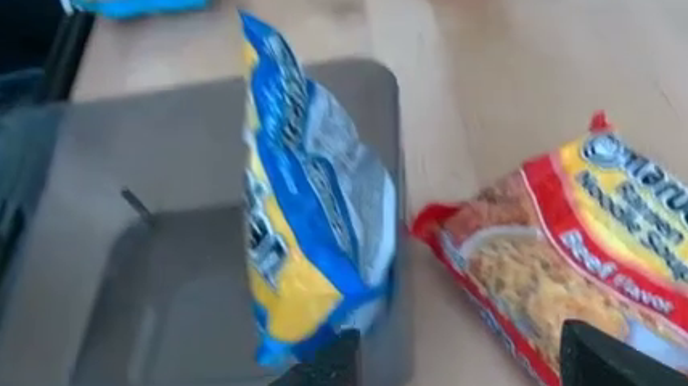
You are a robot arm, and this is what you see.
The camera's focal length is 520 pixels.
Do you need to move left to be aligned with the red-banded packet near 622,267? Nope
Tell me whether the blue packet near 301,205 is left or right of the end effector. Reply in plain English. Relative to the end effector, the blue packet near 301,205 falls on the left.
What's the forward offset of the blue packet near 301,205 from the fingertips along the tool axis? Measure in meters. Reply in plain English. The approach-axis offset between the TCP and the blue packet near 301,205 is 0.058m.
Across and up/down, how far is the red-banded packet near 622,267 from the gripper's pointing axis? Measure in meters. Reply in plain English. To line the gripper up with the red-banded packet near 622,267 in its own frame, it should move 0.079m to the right and 0.020m down.
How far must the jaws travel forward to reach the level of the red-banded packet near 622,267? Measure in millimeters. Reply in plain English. The axial distance from the jaws to the red-banded packet near 622,267 is 105mm.
